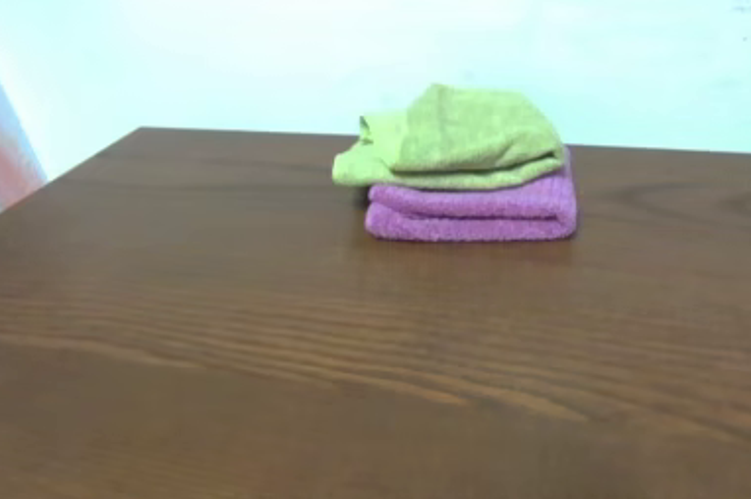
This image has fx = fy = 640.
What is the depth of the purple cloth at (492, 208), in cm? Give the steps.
Actual size ~ 14.8 cm
Edges: (366, 225), (575, 197)
Size in the image = sqrt((575 - 366)**2 + (225 - 197)**2) = 211 px
Distance from the camera = focal length * actual size / size in the image = 640 * 14.8 / 211 = 44.9 cm
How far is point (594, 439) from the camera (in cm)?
31.0
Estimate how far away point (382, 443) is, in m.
0.317
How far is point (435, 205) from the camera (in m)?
0.442
